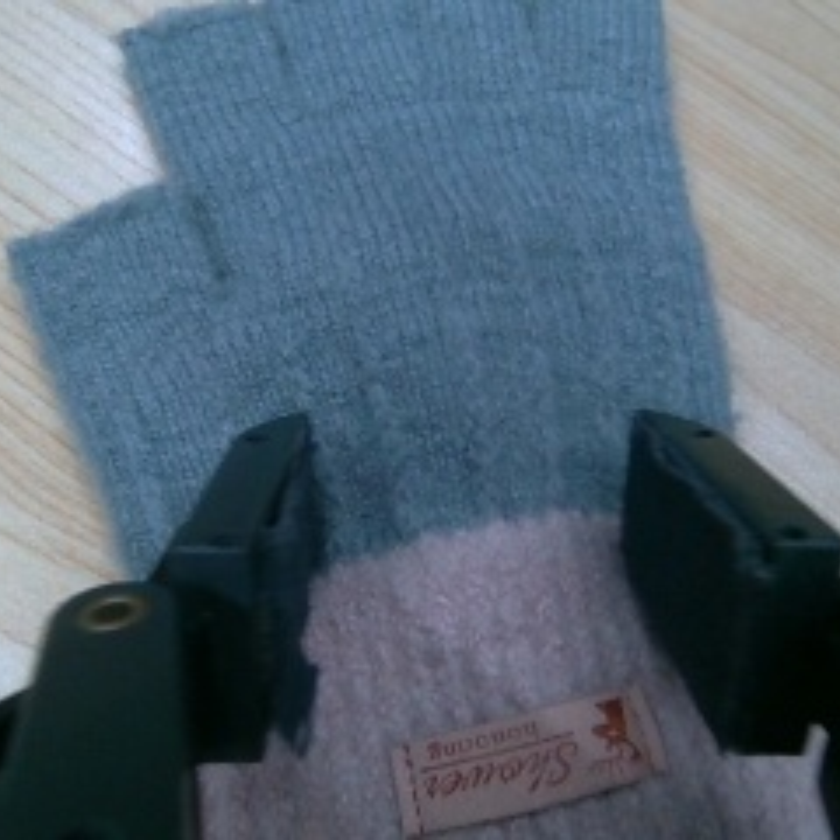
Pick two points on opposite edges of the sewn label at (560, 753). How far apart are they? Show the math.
Actual size ~ 3.1 cm
Opposite edges: (397, 794), (655, 730)
Apparent size = sqrt((655 - 397)**2 + (794 - 730)**2) = 266 px
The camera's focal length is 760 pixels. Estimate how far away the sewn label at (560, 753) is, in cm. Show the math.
Distance from the camera = focal length * actual size / apparent size = 760 * 3.1 / 266 = 8.9 cm
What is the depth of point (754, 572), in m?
0.066
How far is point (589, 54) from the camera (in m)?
0.138
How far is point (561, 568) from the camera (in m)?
0.095
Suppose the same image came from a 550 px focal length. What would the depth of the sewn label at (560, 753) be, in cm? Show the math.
Distance from the camera = focal length * actual size / apparent size = 550 * 3.1 / 266 = 6.4 cm
